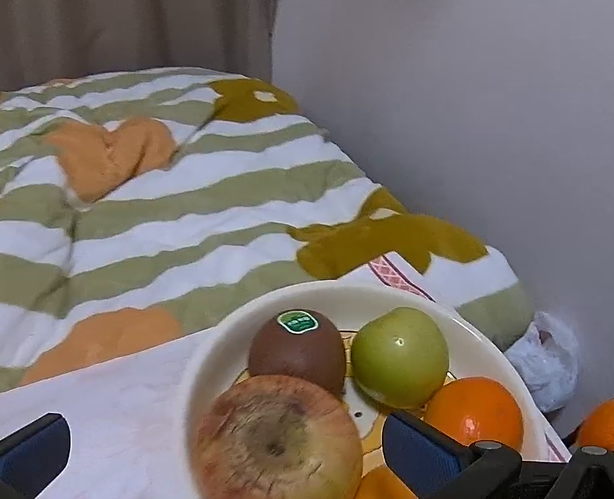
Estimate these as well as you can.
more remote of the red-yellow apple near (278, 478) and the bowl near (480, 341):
bowl
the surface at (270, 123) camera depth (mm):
905
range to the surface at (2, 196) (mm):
623
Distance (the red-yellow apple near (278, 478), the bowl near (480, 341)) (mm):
167
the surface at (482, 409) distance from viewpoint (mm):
224
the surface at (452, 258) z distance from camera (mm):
529
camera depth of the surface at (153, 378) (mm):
268
